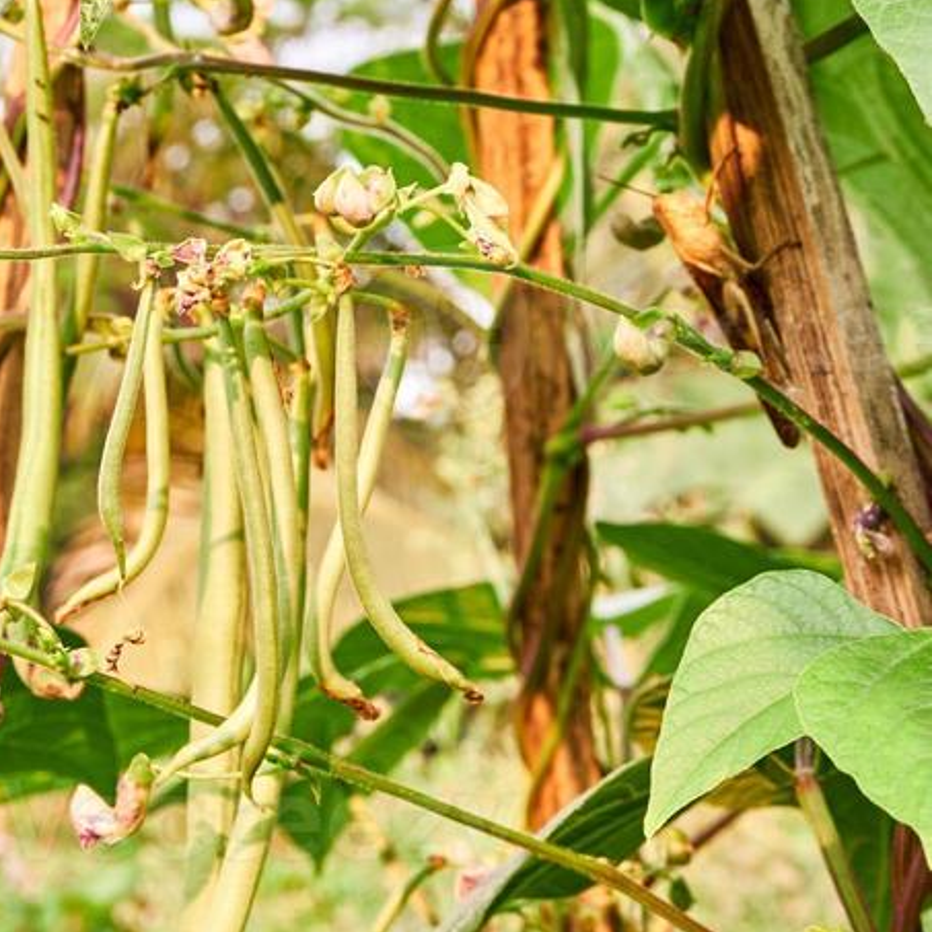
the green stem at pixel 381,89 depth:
497mm
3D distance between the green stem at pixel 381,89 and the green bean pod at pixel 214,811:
128mm
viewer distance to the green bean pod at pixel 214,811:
473mm
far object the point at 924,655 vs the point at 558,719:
the point at 558,719
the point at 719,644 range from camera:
436mm
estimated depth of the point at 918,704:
408mm
